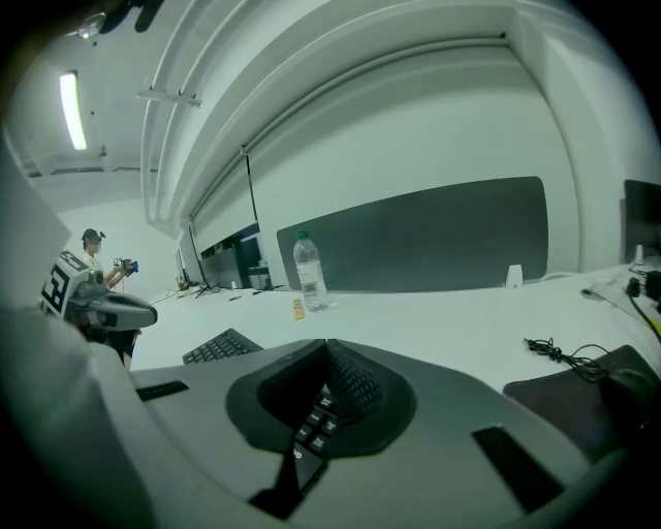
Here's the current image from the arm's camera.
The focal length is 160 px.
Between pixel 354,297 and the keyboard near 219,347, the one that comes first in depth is the keyboard near 219,347.
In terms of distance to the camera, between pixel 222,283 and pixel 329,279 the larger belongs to pixel 222,283.
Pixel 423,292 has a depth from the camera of 0.36 metres.
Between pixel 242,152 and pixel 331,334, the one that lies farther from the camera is pixel 242,152.
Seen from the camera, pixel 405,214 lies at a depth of 0.34 metres.
